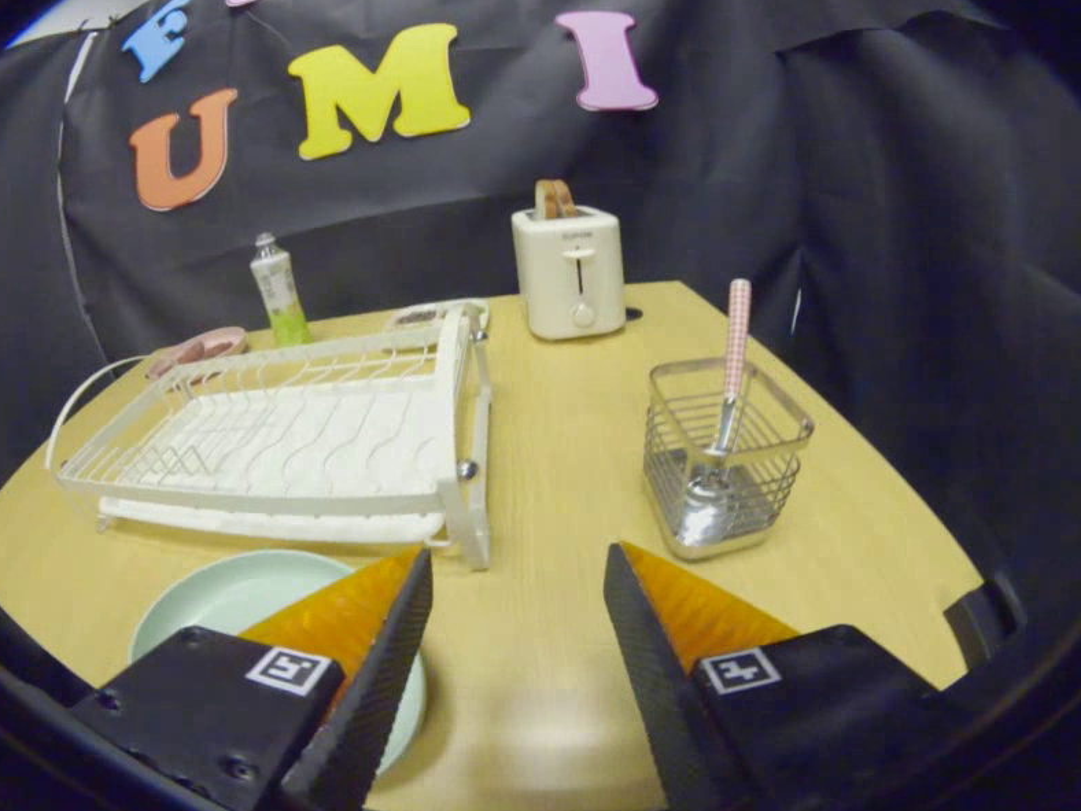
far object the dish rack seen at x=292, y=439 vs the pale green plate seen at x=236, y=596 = dish rack
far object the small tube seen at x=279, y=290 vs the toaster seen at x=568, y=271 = small tube
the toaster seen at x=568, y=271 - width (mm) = 124
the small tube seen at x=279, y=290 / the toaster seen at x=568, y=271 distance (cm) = 43.0
